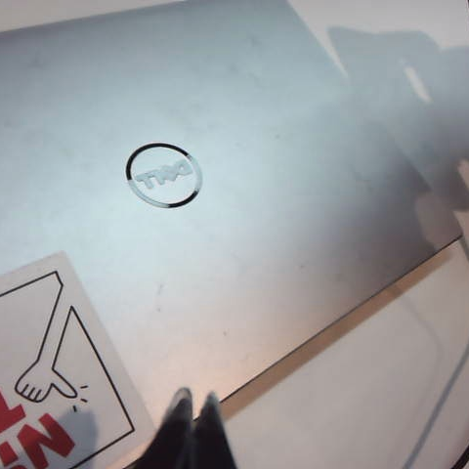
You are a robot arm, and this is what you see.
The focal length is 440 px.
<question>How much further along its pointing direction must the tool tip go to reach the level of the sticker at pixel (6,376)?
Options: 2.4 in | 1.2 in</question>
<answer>2.4 in</answer>
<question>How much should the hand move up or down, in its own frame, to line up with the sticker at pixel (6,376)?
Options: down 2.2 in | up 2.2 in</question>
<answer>down 2.2 in</answer>
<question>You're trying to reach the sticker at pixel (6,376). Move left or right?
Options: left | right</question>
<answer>left</answer>
